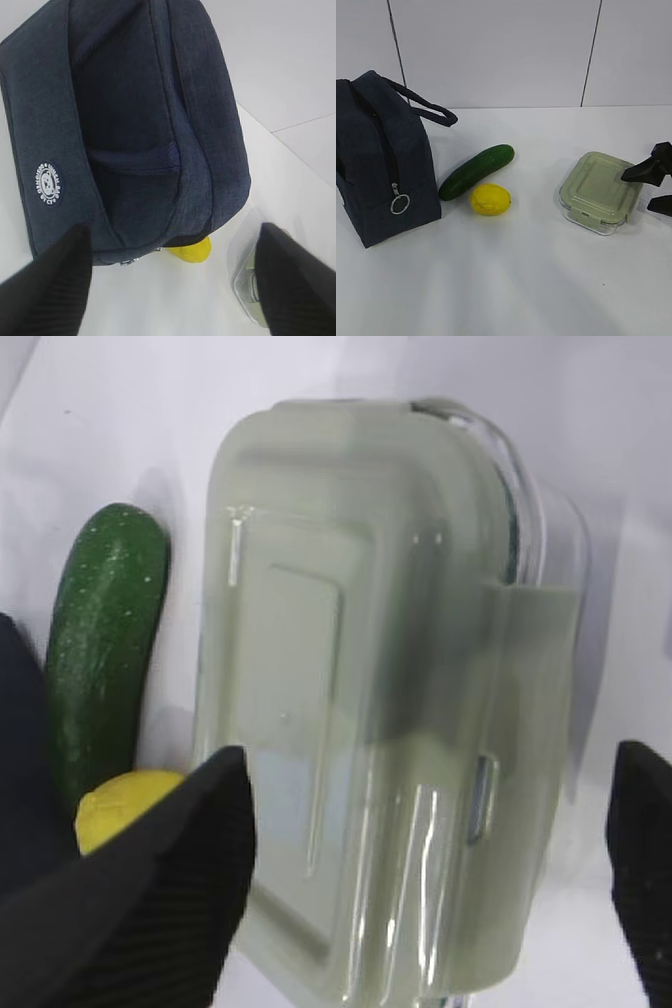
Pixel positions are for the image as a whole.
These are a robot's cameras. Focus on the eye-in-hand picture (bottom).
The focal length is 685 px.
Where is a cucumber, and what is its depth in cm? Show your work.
Position in the image: (105, 636)
Opposite edges: (71, 804), (128, 504)
Size in pixels = sqrt((128 - 71)**2 + (804 - 504)**2) = 305 px
Physical size ~ 14.9 cm
Depth = focal length * physical size / size in pixels = 685 * 14.9 / 305 = 33.5 cm
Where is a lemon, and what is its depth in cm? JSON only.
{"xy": [124, 800], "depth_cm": 27.8}
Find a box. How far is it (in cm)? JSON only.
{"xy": [389, 700], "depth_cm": 13.0}
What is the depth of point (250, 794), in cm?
11.9
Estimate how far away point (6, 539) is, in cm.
48.9
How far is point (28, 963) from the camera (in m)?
0.061
